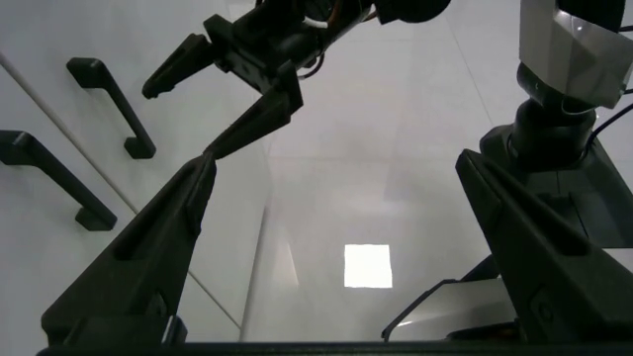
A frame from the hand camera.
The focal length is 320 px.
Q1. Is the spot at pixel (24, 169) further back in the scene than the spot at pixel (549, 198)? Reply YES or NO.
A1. NO

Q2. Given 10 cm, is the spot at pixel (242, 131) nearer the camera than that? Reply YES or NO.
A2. NO

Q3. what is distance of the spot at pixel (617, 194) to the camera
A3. About 39.7 cm

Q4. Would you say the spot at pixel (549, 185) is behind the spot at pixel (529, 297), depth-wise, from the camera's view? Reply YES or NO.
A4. YES

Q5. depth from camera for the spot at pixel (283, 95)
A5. About 26.4 cm

